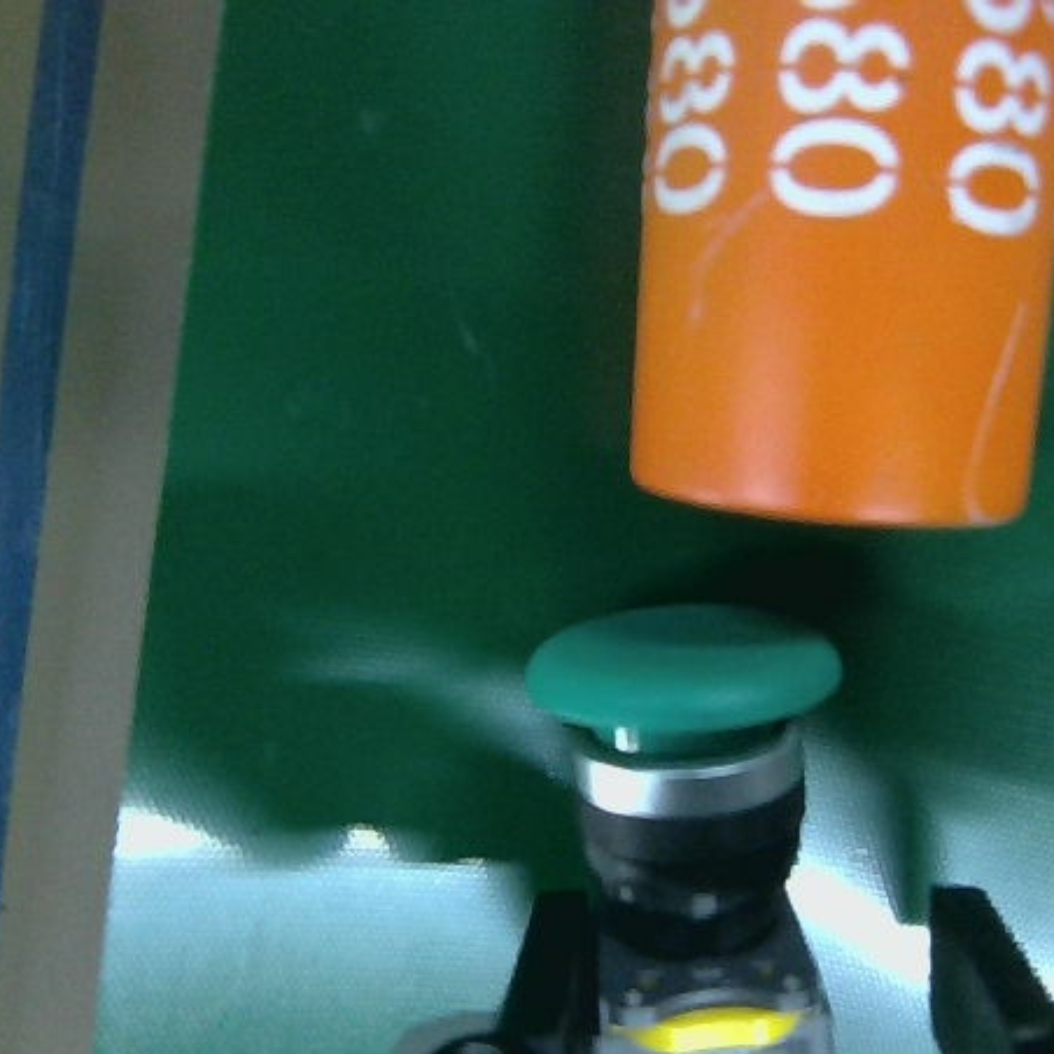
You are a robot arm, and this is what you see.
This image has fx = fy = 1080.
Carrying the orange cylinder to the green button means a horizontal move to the left in the frame.
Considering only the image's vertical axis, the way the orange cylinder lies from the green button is up.
